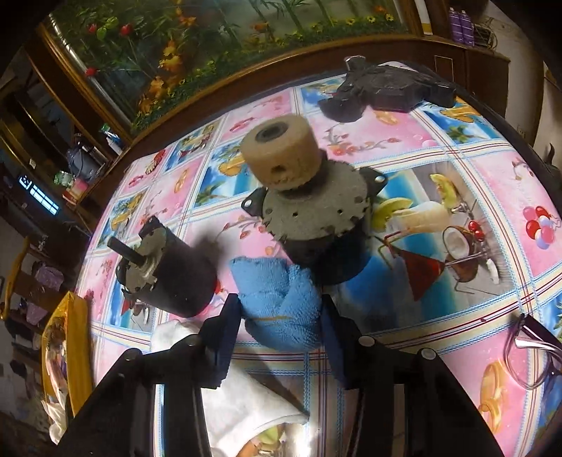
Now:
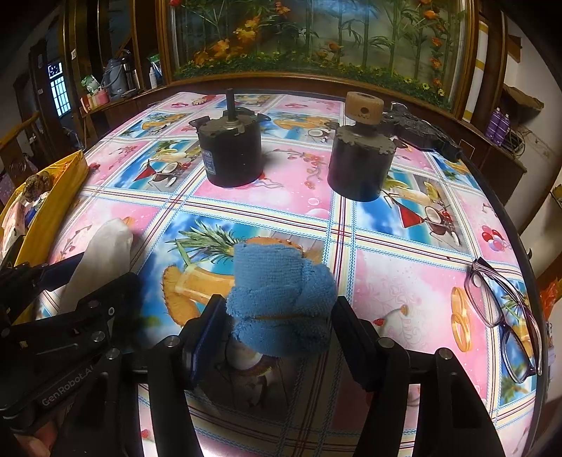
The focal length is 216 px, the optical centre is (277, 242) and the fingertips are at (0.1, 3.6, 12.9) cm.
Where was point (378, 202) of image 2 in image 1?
[371, 268]
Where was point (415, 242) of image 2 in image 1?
[432, 322]
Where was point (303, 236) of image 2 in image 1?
[278, 374]
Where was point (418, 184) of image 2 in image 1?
[423, 186]
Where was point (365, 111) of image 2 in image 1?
[281, 171]
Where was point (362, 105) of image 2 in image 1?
[271, 165]
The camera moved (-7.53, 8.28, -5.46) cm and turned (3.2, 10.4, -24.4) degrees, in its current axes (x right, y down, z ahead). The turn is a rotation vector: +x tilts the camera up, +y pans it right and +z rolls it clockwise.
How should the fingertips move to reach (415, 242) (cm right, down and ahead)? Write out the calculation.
Same point in image 1: (432, 322)
Lens distortion: too large to triangulate
Estimated depth ≈ 16.1 cm
Right of the camera ≈ 12.0 cm
Down from the camera ≈ 0.0 cm
Offset = (right, down, depth) - fingertips = (12.0, 0.0, 16.1) - (0.1, 3.6, 12.9) = (11.9, -3.6, 3.2) cm
If I closed now, would that point be between the fingertips? no
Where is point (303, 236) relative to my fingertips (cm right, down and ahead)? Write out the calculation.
Same point in image 1: (278, 374)
Lens distortion: too large to triangulate
Estimated depth ≈ 16.4 cm
Right of the camera = (x - centre x) × depth / focal length = (303 - 277) × 16.4 / 216 = 2.0 cm
Down from the camera = (y - centre y) × depth / focal length = (236 - 242) × 16.4 / 216 = -0.5 cm
Offset = (right, down, depth) - fingertips = (2.0, -0.5, 16.4) - (0.1, 3.6, 12.9) = (1.9, -4.1, 3.5) cm
If I closed now, would that point be between the fingertips? no
